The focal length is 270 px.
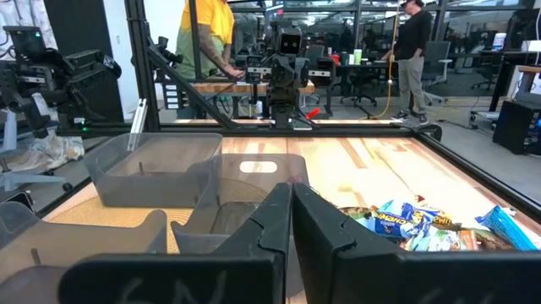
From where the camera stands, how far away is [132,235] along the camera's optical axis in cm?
27.1

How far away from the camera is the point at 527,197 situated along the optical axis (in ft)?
1.409

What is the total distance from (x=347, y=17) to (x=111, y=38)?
3356 mm

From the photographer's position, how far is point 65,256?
310mm

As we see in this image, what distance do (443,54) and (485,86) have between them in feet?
2.760

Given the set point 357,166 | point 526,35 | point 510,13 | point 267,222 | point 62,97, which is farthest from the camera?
point 510,13

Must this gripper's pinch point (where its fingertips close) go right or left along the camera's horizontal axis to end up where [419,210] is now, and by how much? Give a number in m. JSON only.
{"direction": "right", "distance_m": 0.194}

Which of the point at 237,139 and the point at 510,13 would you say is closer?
the point at 237,139

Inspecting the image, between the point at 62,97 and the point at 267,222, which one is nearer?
the point at 267,222

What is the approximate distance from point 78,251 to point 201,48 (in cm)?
183.6

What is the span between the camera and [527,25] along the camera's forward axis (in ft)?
11.289

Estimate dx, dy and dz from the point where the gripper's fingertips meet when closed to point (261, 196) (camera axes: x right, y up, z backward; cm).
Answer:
(-2.2, -5.4, -32.5)

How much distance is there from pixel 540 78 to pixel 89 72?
13.709ft

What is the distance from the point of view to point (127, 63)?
353.2cm

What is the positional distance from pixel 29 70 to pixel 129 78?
3236 millimetres

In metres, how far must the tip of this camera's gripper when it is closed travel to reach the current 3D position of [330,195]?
0.375

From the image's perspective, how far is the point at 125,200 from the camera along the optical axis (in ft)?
1.390

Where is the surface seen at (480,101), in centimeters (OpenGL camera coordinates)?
(349.7, 80.0, -449.6)

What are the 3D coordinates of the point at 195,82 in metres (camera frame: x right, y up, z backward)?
(-0.486, 0.453, -1.836)

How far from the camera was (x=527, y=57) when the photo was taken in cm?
339.5

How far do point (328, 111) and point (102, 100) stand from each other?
10.524 feet

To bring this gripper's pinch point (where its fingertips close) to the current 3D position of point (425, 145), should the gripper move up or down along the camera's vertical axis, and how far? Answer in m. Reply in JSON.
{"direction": "up", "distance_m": 0.030}

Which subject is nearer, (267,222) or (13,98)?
(267,222)

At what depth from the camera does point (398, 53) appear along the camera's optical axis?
359.2 centimetres

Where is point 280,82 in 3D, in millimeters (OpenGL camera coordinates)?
(23, 138, -558)

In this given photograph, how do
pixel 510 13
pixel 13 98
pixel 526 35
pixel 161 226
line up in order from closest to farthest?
pixel 161 226 < pixel 13 98 < pixel 526 35 < pixel 510 13

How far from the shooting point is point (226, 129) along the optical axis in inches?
30.25
